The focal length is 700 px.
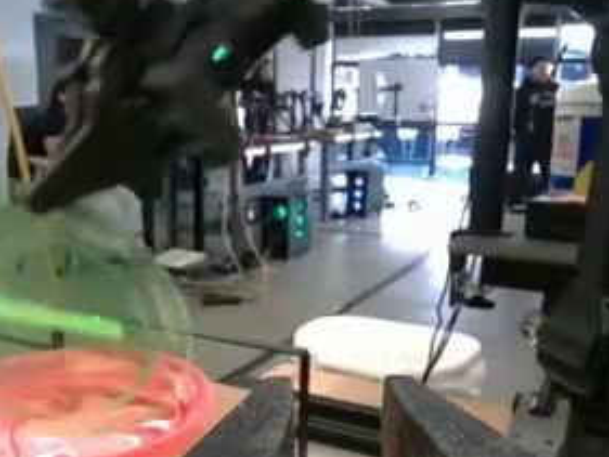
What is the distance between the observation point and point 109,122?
38.1 centimetres

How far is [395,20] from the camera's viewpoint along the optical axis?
15.987 ft

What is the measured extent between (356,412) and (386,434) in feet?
2.05

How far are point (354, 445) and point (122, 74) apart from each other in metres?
0.42

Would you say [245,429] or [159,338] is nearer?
[245,429]

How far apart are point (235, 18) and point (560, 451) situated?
18.06 inches

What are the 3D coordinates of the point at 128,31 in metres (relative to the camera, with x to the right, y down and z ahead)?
(-0.095, -0.106, 0.386)

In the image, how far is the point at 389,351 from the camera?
1.51 meters

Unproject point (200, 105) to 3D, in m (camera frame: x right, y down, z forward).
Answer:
(-0.057, -0.066, 0.387)

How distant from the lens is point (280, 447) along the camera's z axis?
0.258ft

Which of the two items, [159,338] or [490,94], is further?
[490,94]

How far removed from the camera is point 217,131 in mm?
400

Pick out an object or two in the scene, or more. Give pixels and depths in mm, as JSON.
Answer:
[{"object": "hot pink plate", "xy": [68, 416], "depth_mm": 390}]

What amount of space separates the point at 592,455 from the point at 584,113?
0.66 metres

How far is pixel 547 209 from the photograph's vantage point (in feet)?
3.18

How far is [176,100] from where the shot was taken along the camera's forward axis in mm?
381

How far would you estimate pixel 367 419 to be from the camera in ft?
2.27
